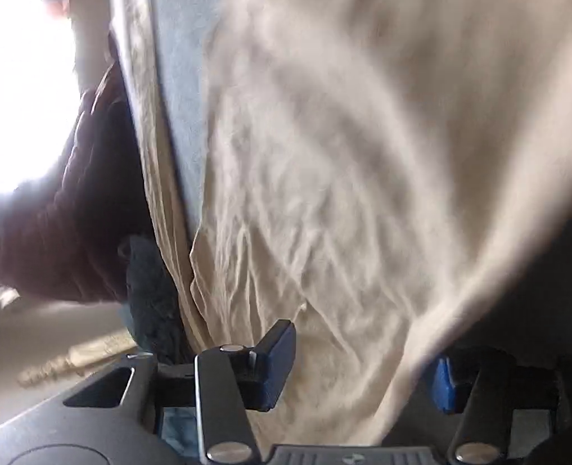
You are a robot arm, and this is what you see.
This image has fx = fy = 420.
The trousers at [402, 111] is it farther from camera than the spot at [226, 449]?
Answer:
Yes
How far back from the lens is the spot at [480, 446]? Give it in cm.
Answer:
Around 6 cm.
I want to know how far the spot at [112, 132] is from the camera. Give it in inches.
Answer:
Close to 34 in.
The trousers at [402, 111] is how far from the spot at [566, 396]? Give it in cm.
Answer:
Close to 9 cm.
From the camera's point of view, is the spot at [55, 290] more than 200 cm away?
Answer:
No
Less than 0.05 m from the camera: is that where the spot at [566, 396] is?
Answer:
No
